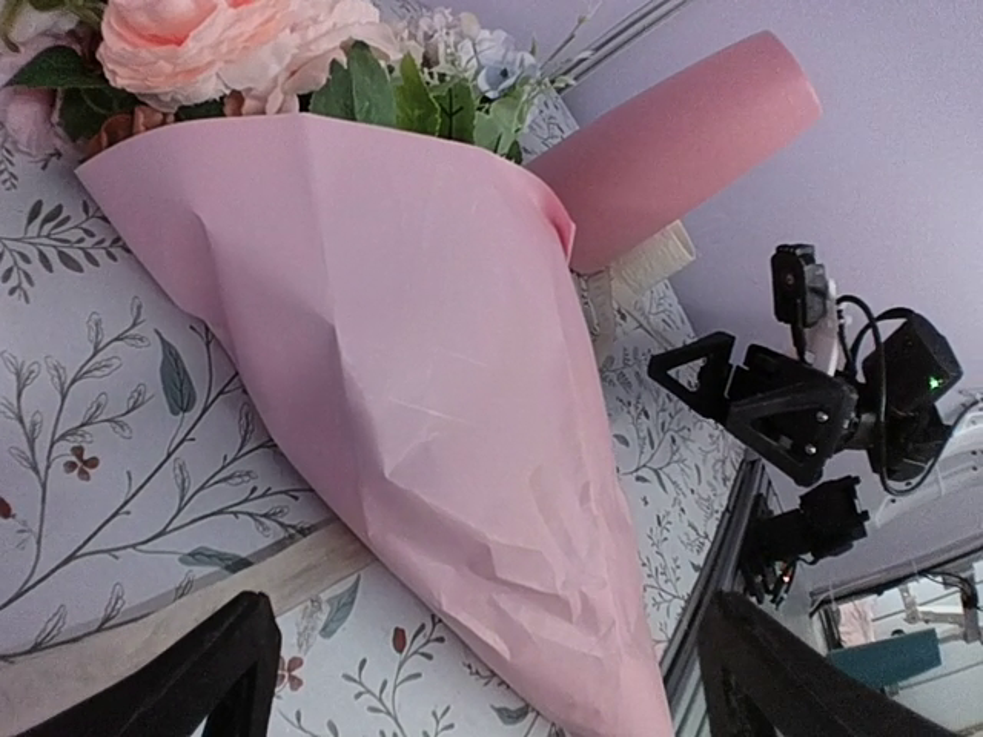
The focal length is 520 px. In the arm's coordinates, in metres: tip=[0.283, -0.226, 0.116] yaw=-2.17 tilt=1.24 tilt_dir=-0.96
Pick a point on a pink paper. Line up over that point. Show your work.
Pink paper: at (377, 275)
Going straight down, the gripper lands at: (261, 639)
Error right in the picture ≈ -0.016 m (as if seen from straight overhead; perspective puts the point's pixel right of the landing spot)
Error up in the picture ≈ 0.110 m
Picture right, in the arm's axes = (cos(yaw), sin(yaw)) = (cos(-2.17), sin(-2.17)) = (-0.564, -0.826)
Picture up, in the arm's axes = (-sin(yaw), cos(yaw)) = (0.826, -0.564)
Move = error right * picture right + error up * picture up = -0.016 * (-0.564, -0.826) + 0.110 * (0.826, -0.564) = (0.100, -0.049) m
Goal = tip + move = (0.283, -0.226) + (0.100, -0.049) = (0.383, -0.275) m
Length of the move = sqrt(0.100^2 + (-0.049)^2) = 0.111 m
Lined up already (within 0.02 m)? 0.111 >= 0.02, so no
